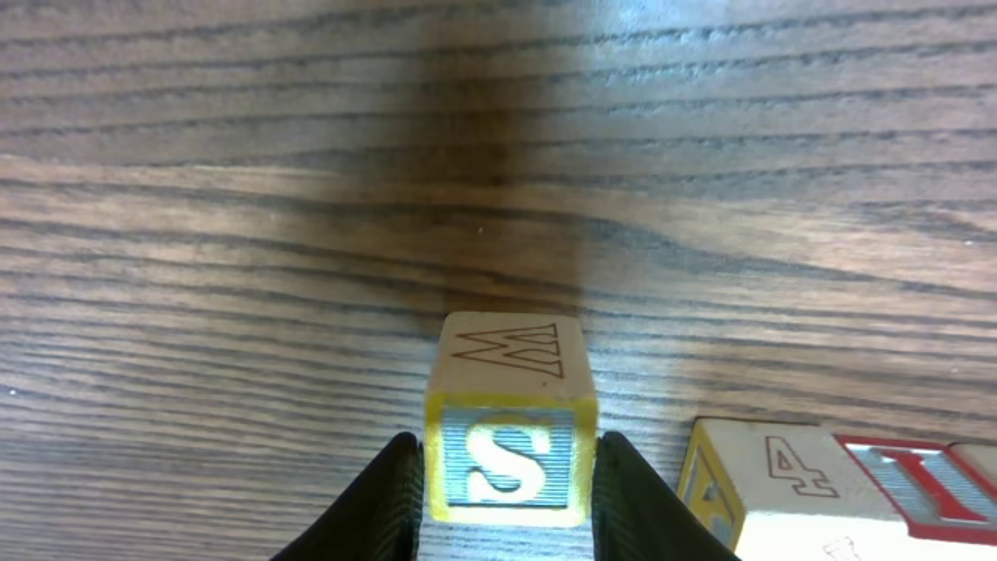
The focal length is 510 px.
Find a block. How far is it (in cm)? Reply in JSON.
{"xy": [510, 390], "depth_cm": 8.4}
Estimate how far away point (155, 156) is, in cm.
10.1
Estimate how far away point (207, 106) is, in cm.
9.7
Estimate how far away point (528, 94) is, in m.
0.094
